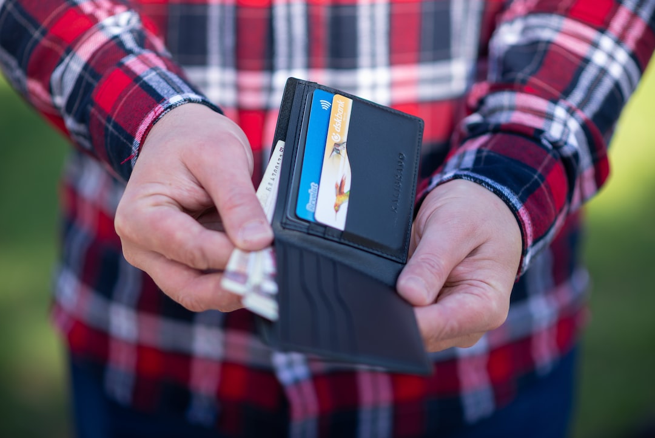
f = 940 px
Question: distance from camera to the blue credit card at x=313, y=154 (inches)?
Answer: Around 23.9 in

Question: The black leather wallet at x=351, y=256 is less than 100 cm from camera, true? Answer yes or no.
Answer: Yes

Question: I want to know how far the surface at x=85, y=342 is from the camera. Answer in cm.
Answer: Around 78.1 cm

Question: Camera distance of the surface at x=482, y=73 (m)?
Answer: Around 0.749 m

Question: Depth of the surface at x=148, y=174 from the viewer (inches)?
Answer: Around 22.3 in

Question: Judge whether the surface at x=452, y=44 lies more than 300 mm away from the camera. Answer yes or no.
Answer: Yes

